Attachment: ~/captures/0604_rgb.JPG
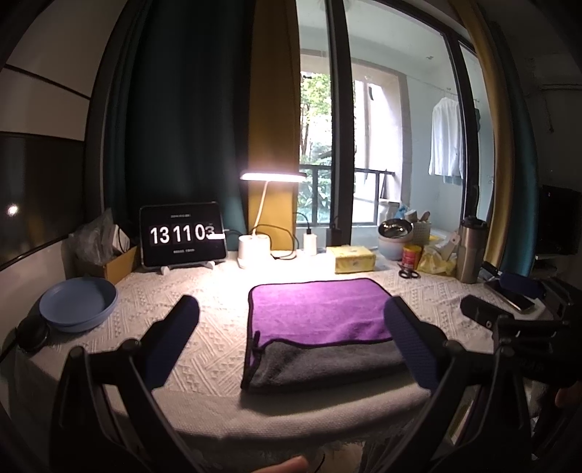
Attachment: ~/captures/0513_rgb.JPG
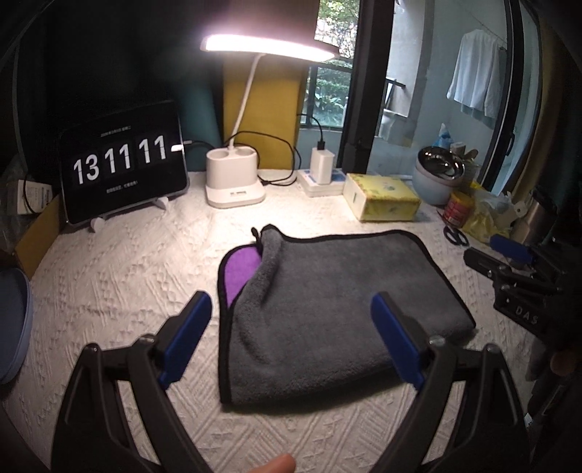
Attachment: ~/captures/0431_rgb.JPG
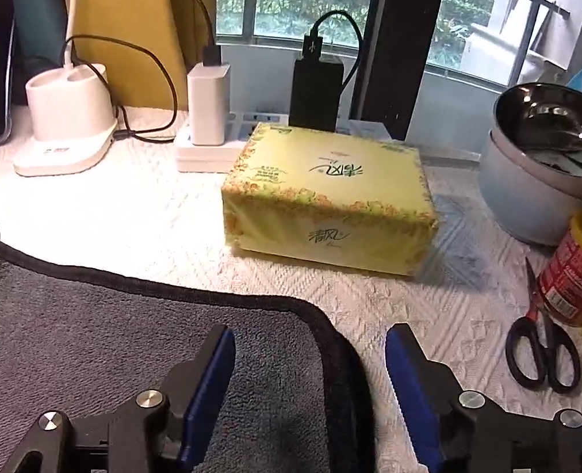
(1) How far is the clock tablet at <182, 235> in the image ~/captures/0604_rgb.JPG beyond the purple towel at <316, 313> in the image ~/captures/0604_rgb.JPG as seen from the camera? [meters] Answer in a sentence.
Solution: From the camera, the clock tablet at <182, 235> in the image ~/captures/0604_rgb.JPG is more distant than the purple towel at <316, 313> in the image ~/captures/0604_rgb.JPG by 0.188 m.
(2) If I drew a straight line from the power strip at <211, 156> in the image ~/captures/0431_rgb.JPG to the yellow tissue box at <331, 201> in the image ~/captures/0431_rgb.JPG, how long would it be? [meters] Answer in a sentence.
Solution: The distance of the power strip at <211, 156> in the image ~/captures/0431_rgb.JPG from the yellow tissue box at <331, 201> in the image ~/captures/0431_rgb.JPG is about 0.132 m.
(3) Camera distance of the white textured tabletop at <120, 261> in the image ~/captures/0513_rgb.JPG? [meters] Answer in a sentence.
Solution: The z-distance from the camera to the white textured tabletop at <120, 261> in the image ~/captures/0513_rgb.JPG is 0.239 m.
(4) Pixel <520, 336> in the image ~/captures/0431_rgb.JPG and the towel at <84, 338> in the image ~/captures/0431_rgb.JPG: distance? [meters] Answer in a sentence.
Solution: From pixel <520, 336> in the image ~/captures/0431_rgb.JPG to the towel at <84, 338> in the image ~/captures/0431_rgb.JPG it is 0.252 m.
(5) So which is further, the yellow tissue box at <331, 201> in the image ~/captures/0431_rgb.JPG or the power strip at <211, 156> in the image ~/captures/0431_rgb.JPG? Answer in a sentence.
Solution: Of the yellow tissue box at <331, 201> in the image ~/captures/0431_rgb.JPG and the power strip at <211, 156> in the image ~/captures/0431_rgb.JPG, the more distant from the viewpoint is the power strip.
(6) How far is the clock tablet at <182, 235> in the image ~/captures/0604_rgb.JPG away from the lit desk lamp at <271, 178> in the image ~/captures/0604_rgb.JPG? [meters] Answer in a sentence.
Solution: The actual distance between the clock tablet at <182, 235> in the image ~/captures/0604_rgb.JPG and the lit desk lamp at <271, 178> in the image ~/captures/0604_rgb.JPG is close to 0.303 m.
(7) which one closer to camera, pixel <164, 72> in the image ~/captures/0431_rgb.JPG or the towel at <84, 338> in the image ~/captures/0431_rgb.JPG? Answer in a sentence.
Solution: From the camera's viewpoint, the closer of pixel <164, 72> in the image ~/captures/0431_rgb.JPG and the towel at <84, 338> in the image ~/captures/0431_rgb.JPG is the towel at <84, 338> in the image ~/captures/0431_rgb.JPG.
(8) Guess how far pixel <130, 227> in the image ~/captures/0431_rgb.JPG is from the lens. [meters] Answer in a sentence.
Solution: The camera is separated from pixel <130, 227> in the image ~/captures/0431_rgb.JPG by 0.230 m.
